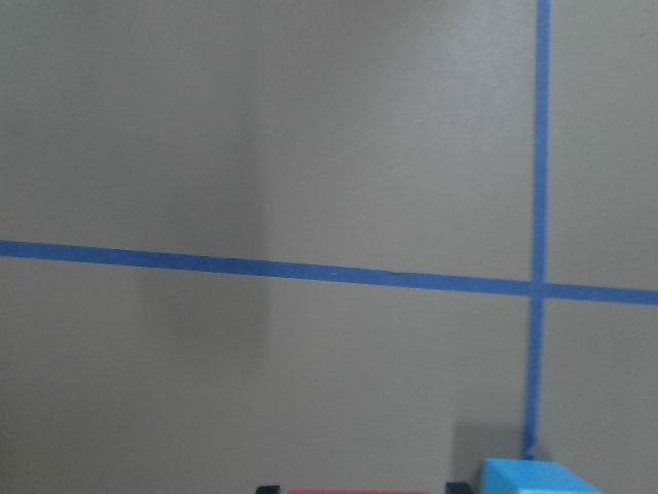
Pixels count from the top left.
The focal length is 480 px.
Quick sanity check: the surface at column 644, row 468 more than 60 centimeters out from the camera? -> No
Quick sanity check: the surface at column 19, row 307 more than 67 centimeters out from the camera? -> No
Quick sanity check: the surface at column 547, row 331 more than 20 centimeters out from the camera? -> Yes
